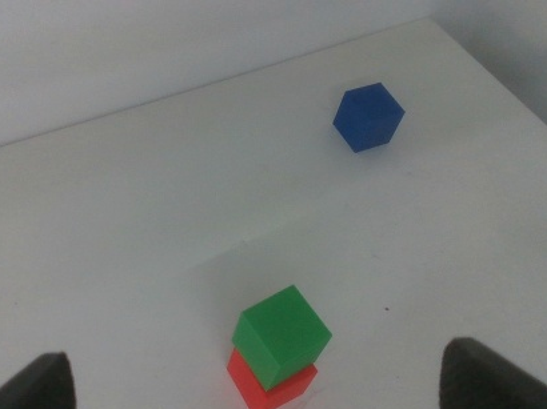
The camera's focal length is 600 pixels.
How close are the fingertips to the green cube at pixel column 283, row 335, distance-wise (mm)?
~306 mm.
